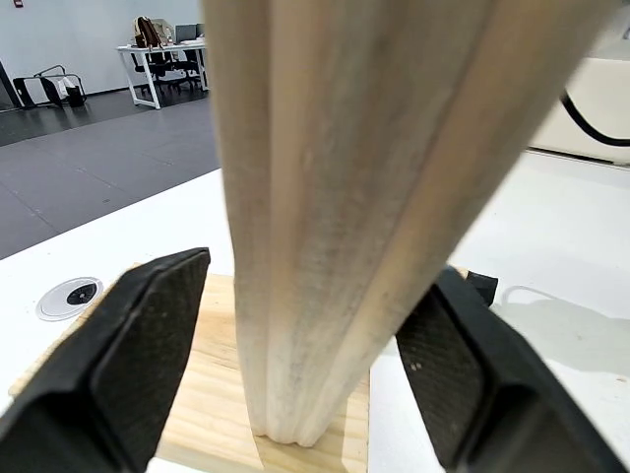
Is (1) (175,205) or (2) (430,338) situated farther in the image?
(1) (175,205)

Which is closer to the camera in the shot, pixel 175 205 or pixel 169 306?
pixel 169 306

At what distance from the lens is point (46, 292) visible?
301 mm

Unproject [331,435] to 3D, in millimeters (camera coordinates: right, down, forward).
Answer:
(10, 100, 159)

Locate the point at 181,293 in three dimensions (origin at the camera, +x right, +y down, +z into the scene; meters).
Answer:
(-0.036, 0.013, 0.083)

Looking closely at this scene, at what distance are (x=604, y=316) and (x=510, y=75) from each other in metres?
0.32

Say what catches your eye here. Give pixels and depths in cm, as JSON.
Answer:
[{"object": "upright leg", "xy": [345, 198], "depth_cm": 4.9}]

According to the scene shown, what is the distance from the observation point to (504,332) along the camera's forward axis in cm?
6.0

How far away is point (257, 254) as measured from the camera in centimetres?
6.3

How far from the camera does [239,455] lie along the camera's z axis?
153mm

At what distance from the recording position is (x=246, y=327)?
82 millimetres

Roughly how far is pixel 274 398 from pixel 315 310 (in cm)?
6.2

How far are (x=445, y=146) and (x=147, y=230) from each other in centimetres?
42.6

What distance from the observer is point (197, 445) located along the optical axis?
0.519ft

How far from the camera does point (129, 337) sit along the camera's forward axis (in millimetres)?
61

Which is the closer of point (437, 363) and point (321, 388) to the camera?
point (437, 363)

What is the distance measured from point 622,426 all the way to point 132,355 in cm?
27.1

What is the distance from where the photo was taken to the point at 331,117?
0.04m
